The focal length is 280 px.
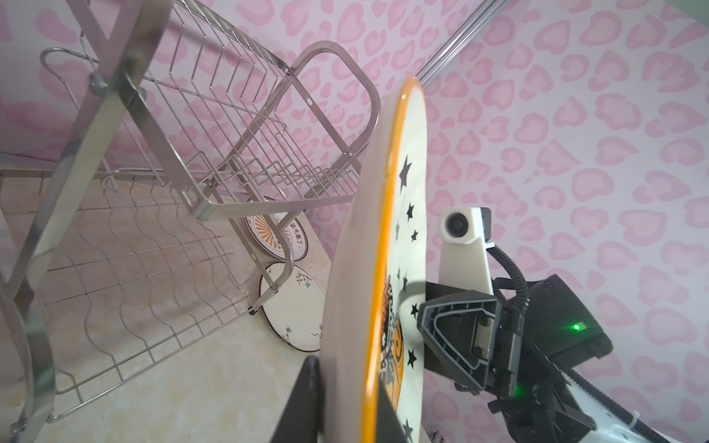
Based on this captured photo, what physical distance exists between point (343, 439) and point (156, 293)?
0.454 m

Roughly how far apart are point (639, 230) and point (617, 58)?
34.5cm

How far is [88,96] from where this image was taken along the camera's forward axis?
0.122 m

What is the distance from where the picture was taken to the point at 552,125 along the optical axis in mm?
670

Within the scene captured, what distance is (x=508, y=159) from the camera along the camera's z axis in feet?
2.328

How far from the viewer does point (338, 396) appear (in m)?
0.069

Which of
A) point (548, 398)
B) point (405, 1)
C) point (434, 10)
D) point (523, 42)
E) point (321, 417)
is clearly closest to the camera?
point (321, 417)

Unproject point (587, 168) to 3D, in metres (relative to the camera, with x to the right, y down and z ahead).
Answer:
(0.512, -0.110, 0.641)

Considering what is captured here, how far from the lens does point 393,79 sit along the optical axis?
74.5cm

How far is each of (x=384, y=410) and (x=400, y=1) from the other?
70.2 centimetres

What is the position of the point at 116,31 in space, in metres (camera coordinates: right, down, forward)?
(-0.101, -0.075, 0.109)

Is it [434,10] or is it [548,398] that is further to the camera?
[434,10]

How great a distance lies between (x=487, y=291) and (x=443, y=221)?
0.224 ft

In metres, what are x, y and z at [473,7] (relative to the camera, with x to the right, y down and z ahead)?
(0.301, -0.509, 0.708)

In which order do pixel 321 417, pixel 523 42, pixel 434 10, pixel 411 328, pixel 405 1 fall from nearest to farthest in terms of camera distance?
pixel 321 417 → pixel 411 328 → pixel 405 1 → pixel 434 10 → pixel 523 42

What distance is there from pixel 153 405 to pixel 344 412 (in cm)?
39.2

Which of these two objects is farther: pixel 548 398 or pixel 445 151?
pixel 445 151

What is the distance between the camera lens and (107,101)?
0.121 metres

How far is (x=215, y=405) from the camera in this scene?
1.234 ft

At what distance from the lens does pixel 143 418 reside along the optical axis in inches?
12.20

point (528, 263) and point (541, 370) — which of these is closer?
point (541, 370)

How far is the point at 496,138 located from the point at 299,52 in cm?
51.9

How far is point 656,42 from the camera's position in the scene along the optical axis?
0.593 meters
